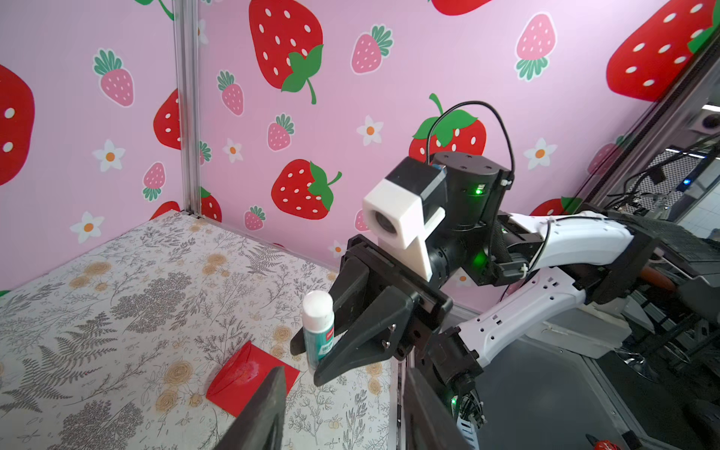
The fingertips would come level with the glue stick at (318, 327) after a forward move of 0.05 meters.
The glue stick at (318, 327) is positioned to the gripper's left.
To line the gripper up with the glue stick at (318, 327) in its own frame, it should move 0.02 meters left and 0.03 meters down.
